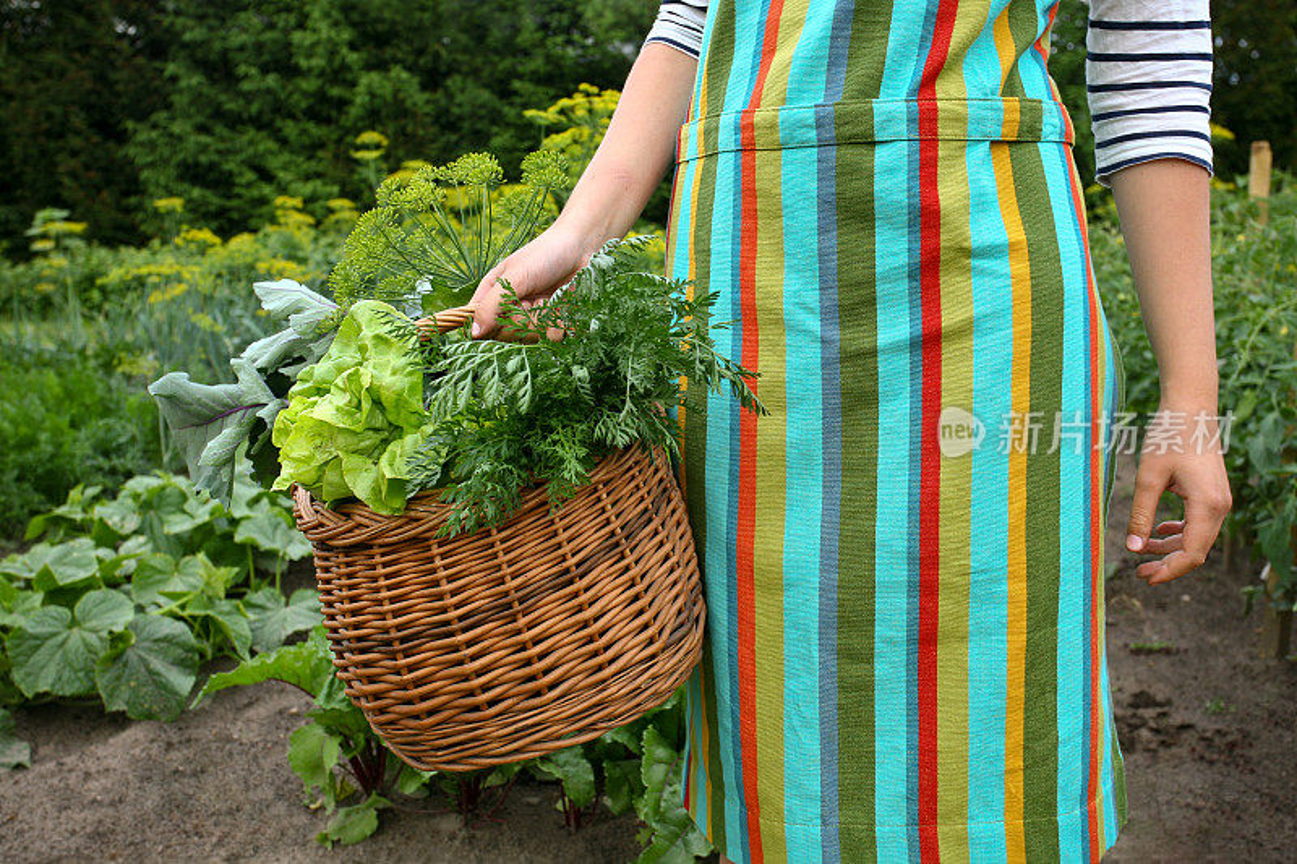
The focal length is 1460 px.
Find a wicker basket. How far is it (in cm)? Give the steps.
Pixel: (511, 615)
Edge pixels: (329, 641), (699, 585)
Span in pixels = sqrt((699 - 329)^2 + (641 - 585)^2) = 374 px
Real span: about 28.8 cm
Distance = focal length * real span / span in pixels = 1460 * 28.8 / 374 = 112.4 cm
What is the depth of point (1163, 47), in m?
1.214
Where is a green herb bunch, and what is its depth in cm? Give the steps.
Pixel: (565, 386)
Edge pixels: (409, 477), (714, 302)
Span in pixels = sqrt((714 - 409)^2 + (477 - 302)^2) = 352 px
Real span: about 26.7 cm
Distance = focal length * real span / span in pixels = 1460 * 26.7 / 352 = 110.7 cm
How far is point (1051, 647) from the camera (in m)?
1.239
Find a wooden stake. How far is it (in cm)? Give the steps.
Pixel: (1260, 179)
Edge pixels: (1258, 141), (1262, 224)
Span in pixels = sqrt((1262 - 1258)^2 + (224 - 141)^2) = 83 px
Real span: about 22.0 cm
Distance = focal length * real span / span in pixels = 1460 * 22.0 / 83 = 387.0 cm
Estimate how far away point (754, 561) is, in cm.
124.4
